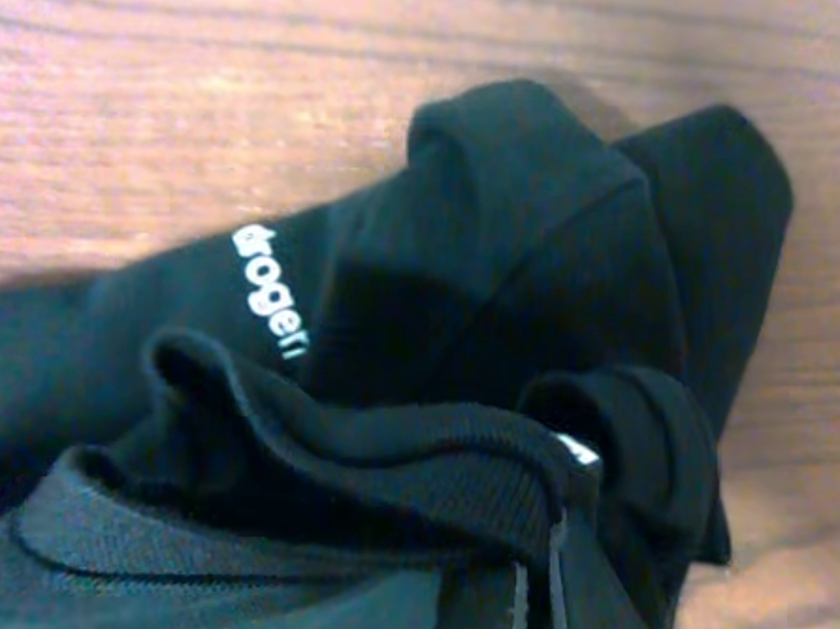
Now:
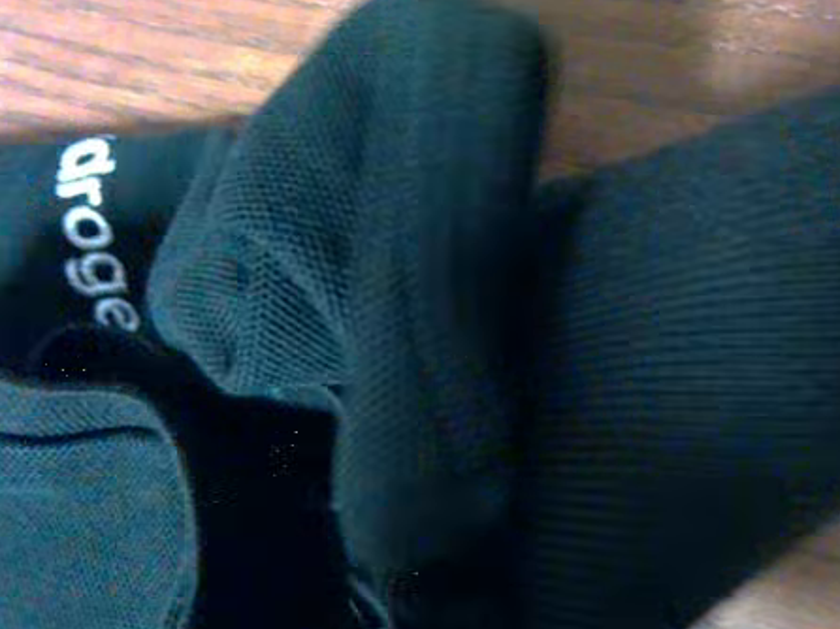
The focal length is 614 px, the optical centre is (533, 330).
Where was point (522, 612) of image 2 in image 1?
on the gripper
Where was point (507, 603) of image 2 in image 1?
on the gripper
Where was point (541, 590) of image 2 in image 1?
on the gripper
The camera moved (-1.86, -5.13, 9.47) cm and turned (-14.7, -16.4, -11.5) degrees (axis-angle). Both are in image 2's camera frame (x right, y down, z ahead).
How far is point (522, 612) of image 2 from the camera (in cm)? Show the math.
Same point in image 1: it moves with the camera, so can't triangulate
Depth by eye: about 6.6 cm
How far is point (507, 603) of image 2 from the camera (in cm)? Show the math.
Same point in image 1: it moves with the camera, so can't triangulate
Depth by eye: about 6.8 cm
